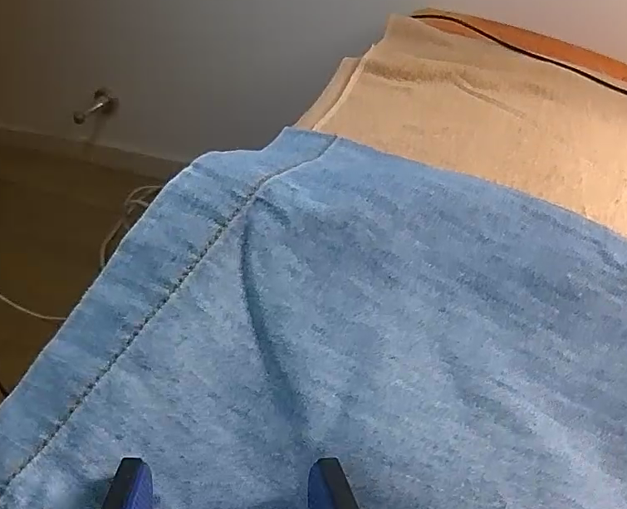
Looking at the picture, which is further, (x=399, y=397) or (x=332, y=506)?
(x=399, y=397)

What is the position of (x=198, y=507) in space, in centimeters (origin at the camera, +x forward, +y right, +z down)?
(11.1, -2.7, 6.1)

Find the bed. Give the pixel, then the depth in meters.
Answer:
(531, 138), 0.274 meters

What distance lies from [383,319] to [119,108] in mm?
740

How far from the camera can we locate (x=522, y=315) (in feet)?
0.542

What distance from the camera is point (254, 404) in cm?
13.5

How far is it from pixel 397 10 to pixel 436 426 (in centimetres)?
51.2

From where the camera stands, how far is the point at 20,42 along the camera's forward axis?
0.742 metres

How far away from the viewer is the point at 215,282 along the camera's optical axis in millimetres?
157

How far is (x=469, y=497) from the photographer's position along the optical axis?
11.2cm

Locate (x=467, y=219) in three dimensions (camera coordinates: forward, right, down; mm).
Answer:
(194, 60, -15)

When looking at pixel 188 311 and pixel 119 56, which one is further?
pixel 119 56

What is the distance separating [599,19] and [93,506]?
572mm

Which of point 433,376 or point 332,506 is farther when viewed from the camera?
point 433,376

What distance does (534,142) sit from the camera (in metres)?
0.270

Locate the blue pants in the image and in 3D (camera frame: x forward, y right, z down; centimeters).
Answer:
(448, 387), at (14.2, 4.0, 3.7)

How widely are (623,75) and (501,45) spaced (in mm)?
132

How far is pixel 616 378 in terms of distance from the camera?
14.5 centimetres

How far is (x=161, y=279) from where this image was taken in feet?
0.506
